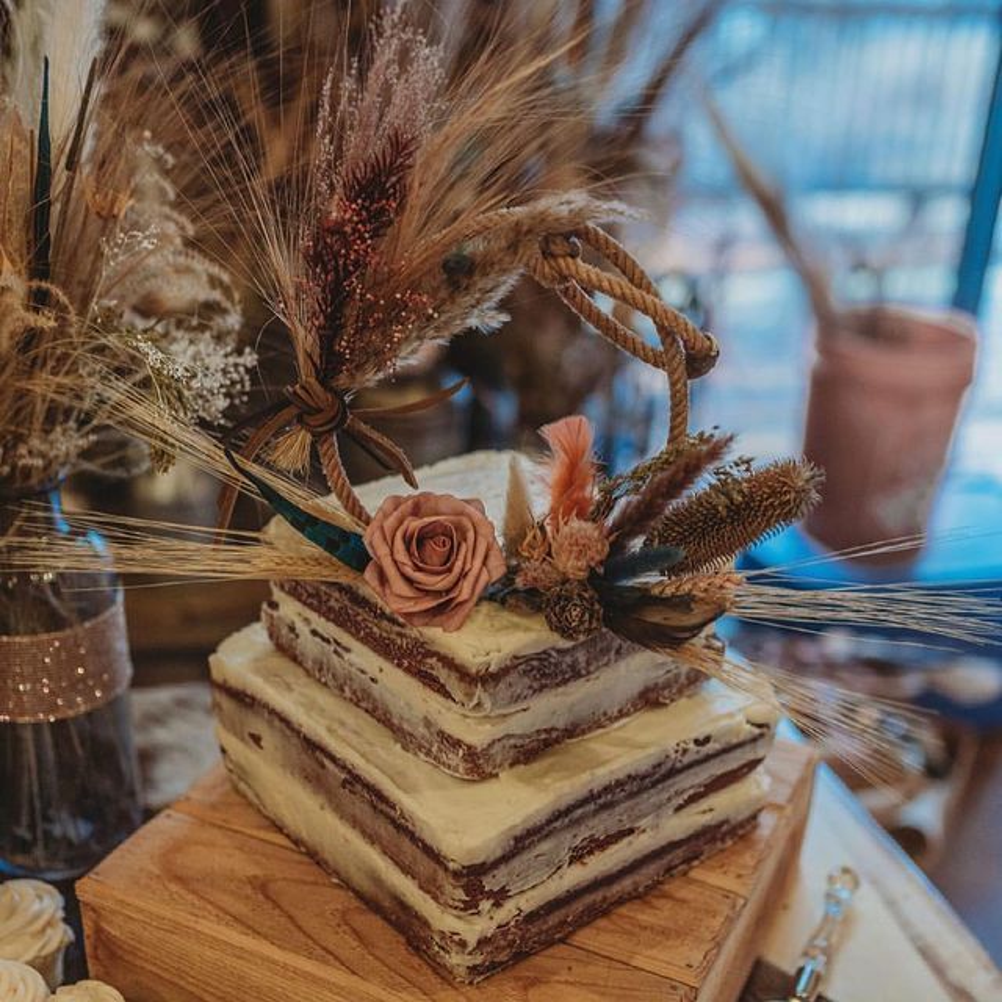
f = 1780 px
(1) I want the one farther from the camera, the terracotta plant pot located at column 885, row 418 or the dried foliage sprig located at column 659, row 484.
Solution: It's the terracotta plant pot.
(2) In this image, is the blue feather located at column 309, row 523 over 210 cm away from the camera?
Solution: no
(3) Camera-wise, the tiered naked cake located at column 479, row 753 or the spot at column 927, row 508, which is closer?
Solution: The tiered naked cake located at column 479, row 753, it seems.
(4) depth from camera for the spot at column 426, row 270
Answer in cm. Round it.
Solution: Close to 103 cm.
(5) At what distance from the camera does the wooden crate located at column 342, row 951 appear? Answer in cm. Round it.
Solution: 106 cm or so.
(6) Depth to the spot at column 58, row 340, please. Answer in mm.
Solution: Maybe 1106 mm.
